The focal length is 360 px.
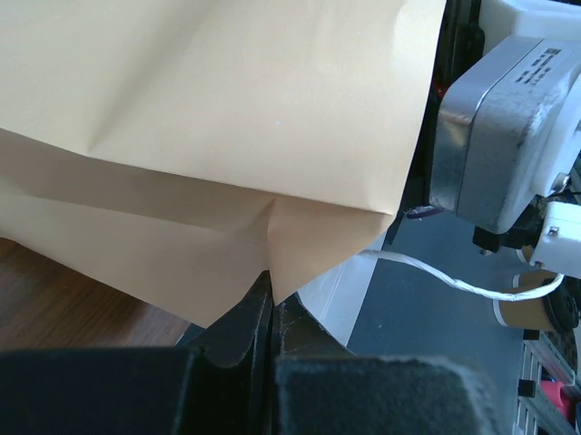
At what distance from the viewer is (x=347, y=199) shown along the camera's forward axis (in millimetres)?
93

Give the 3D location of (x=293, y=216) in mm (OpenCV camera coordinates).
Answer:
(-1, -1, 107)

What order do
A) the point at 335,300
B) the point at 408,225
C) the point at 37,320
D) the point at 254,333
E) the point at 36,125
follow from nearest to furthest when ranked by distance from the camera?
the point at 254,333 → the point at 36,125 → the point at 37,320 → the point at 335,300 → the point at 408,225

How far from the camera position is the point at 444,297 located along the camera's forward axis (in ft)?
1.77

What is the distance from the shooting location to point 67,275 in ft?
0.84

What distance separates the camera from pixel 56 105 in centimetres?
10.8

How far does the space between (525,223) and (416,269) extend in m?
0.43

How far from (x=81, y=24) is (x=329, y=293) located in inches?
12.86

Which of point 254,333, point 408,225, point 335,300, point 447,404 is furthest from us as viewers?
point 408,225

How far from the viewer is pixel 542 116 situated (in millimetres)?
78

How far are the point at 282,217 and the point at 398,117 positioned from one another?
44 millimetres

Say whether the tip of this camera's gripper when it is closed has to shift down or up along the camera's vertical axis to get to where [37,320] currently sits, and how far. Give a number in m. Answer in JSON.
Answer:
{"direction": "down", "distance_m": 0.044}

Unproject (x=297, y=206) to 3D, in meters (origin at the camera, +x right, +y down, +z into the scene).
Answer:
(0.000, -0.004, 0.106)

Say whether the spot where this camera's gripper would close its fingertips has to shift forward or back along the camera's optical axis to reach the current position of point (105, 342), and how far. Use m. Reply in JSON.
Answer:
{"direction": "forward", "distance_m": 0.113}

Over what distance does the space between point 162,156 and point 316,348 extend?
0.07 metres

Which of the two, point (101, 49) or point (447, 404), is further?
point (101, 49)

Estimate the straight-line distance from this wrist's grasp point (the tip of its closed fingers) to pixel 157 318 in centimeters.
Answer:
18.3

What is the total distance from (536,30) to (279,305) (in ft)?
0.37

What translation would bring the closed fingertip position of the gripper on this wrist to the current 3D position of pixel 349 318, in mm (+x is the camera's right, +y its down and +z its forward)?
(69, 89, 259)

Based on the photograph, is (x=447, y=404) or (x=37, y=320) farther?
(x=37, y=320)

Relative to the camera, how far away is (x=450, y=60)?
13.6cm

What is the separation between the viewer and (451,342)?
20.65 inches

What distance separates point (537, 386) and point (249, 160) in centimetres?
74.0

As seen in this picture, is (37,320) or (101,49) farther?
(37,320)

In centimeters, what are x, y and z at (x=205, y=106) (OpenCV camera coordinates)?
(-2.6, -3.3, 10.3)

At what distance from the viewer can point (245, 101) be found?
0.10 metres

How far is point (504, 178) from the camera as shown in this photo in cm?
8.9
